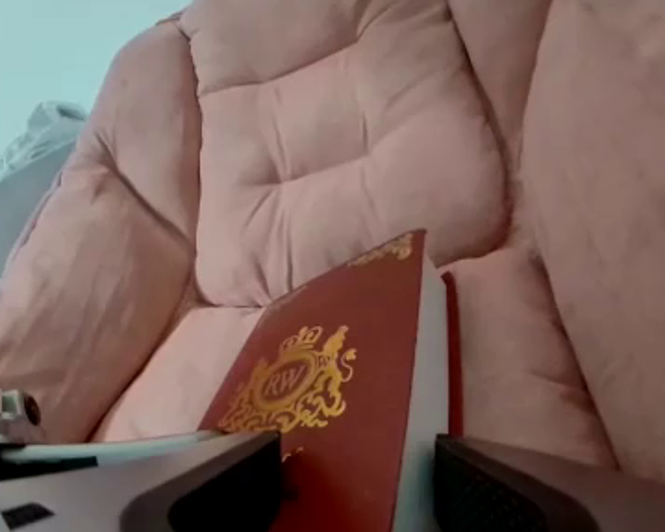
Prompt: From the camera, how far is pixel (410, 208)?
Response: roughly 0.229 meters

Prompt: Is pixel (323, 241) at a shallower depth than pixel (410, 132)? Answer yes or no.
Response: no

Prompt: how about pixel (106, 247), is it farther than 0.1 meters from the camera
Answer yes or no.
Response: yes

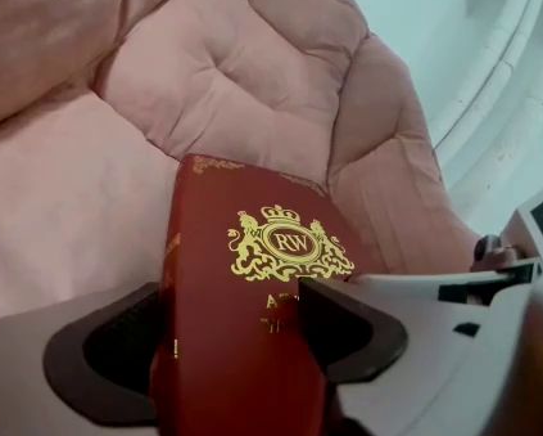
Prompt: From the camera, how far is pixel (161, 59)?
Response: roughly 0.137 meters

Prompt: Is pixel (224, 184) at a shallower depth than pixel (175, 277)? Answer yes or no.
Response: no

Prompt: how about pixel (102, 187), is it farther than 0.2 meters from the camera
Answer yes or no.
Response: no

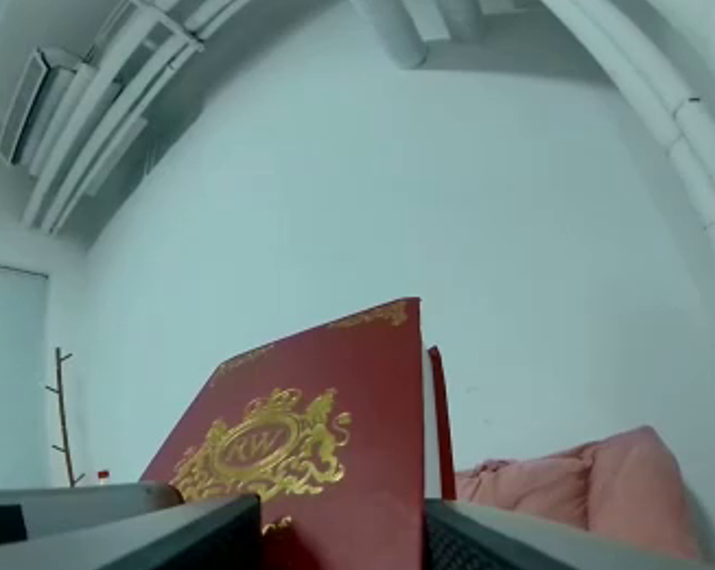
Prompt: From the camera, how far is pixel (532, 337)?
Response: roughly 0.642 meters

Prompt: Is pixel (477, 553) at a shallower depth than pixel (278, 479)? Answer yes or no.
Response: yes

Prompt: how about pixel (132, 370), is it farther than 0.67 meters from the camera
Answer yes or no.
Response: yes

